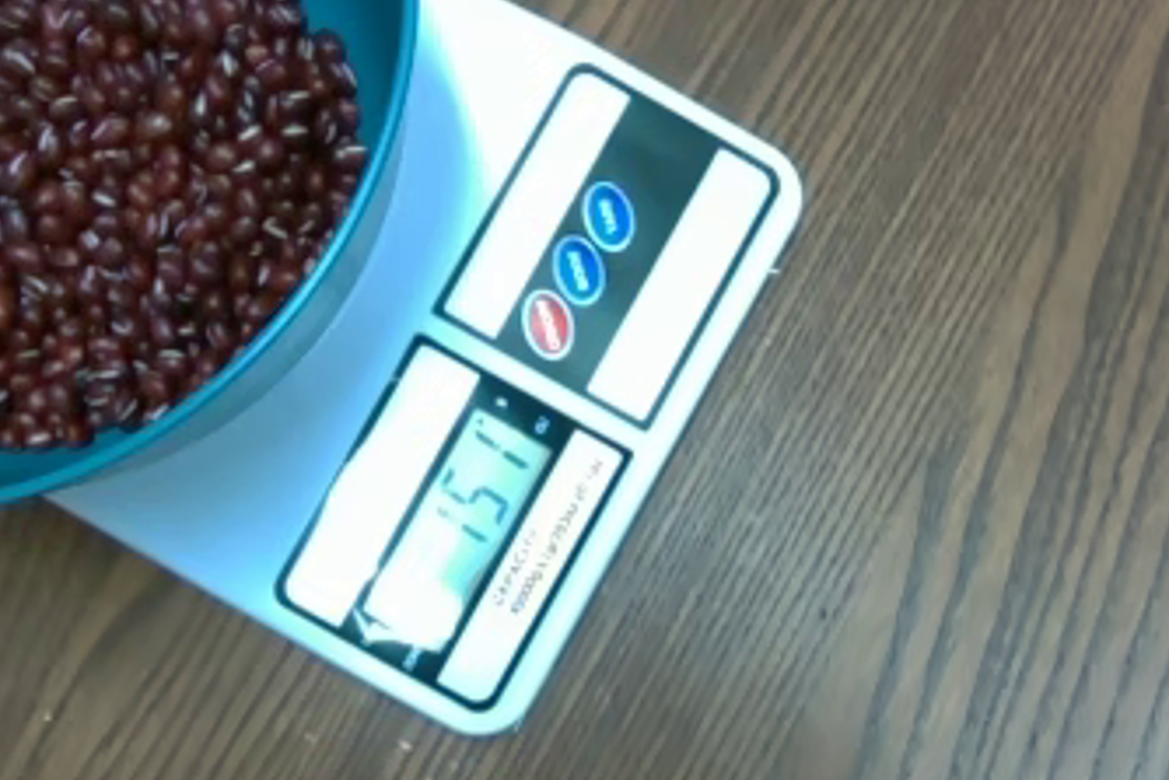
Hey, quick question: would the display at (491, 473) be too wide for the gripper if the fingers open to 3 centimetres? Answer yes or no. No
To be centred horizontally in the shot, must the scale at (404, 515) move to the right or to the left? Right
